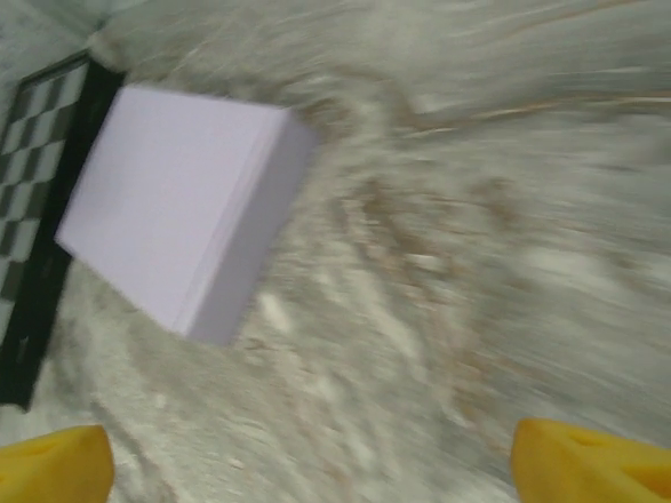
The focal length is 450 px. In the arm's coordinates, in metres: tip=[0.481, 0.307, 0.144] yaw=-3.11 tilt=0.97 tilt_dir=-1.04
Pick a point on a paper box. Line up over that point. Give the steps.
Paper box: at (180, 208)
Where the gripper would land: (480, 441)
Gap right in the image ≈ -0.148 m
Gap up in the image ≈ 0.140 m
Image right, in the arm's axes = (cos(yaw), sin(yaw)) = (cos(-3.11), sin(-3.11)) = (-1.000, -0.032)
Image up, in the arm's axes = (-sin(yaw), cos(yaw)) = (0.032, -1.000)
Move = gap right · image right + gap up · image up = -0.148 · (-1.000, -0.032) + 0.140 · (0.032, -1.000) = (0.152, -0.135) m
Target = tip + move = (0.481, 0.307) + (0.152, -0.135) = (0.633, 0.172) m
Length of the move = √(0.152² + (-0.135)²) = 0.203 m
Already lined up (within 0.02 m)? 0.203 ≥ 0.02, so no
